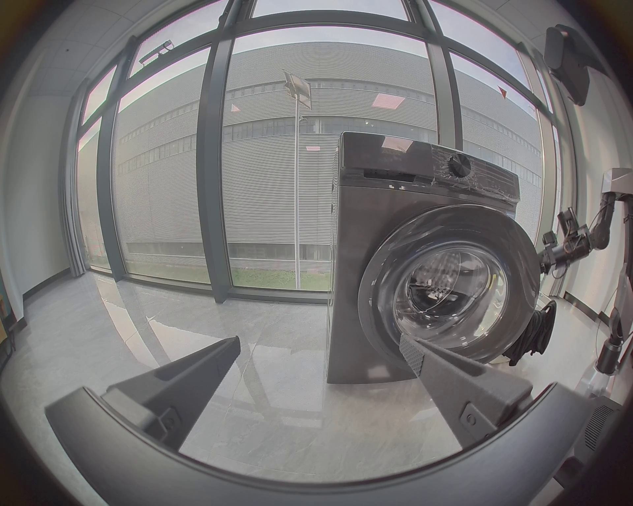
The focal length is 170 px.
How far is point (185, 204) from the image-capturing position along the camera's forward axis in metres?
1.016

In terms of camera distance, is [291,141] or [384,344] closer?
[384,344]

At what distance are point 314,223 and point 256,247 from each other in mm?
422

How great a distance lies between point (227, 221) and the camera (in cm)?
105.7

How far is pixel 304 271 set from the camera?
3.741ft

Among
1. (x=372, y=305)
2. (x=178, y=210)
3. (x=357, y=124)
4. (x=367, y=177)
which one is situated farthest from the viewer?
(x=178, y=210)

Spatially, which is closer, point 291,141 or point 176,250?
point 291,141

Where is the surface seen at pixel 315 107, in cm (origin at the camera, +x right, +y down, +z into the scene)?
(-0.2, -84.6, 81.2)

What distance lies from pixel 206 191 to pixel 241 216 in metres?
0.270

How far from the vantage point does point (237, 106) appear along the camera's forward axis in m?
0.818

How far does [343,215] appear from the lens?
0.371 meters

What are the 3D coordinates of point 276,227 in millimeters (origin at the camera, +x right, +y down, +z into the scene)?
(-249, -159, 1057)

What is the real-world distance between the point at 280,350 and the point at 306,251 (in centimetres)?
60.0

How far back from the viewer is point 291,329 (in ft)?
2.914

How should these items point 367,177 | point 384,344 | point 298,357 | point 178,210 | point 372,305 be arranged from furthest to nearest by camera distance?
point 178,210
point 298,357
point 384,344
point 372,305
point 367,177

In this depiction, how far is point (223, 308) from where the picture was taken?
102.7 centimetres

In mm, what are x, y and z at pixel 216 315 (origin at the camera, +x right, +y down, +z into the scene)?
(-627, 396, 956)

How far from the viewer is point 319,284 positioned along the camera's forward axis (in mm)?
1166

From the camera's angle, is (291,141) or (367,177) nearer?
(367,177)

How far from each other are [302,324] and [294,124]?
3.812 ft

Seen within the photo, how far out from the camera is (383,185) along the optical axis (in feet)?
1.122

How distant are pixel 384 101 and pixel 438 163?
2.791ft

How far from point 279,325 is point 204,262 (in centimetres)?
75.5
